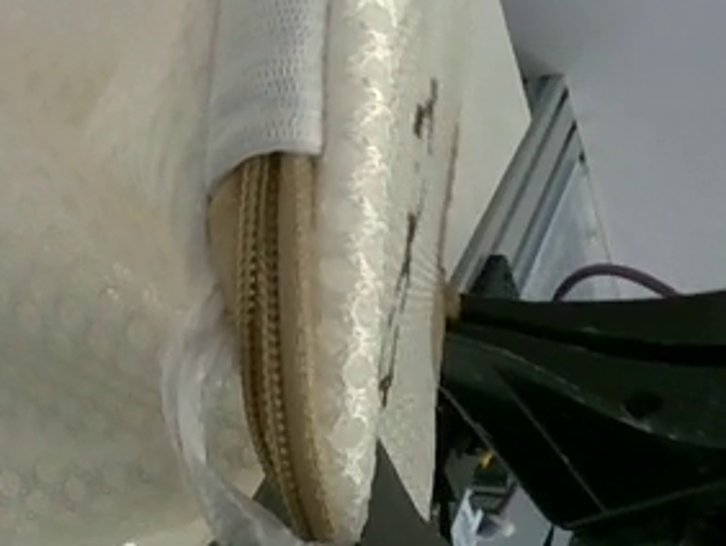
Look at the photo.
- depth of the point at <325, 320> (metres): 0.10
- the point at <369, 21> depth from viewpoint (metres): 0.11
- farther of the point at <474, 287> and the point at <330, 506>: point at <474, 287>
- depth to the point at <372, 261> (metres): 0.11
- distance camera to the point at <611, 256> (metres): 0.90
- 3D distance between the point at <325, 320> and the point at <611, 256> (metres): 0.82
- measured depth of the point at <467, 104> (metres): 0.64
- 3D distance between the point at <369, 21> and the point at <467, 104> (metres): 0.53
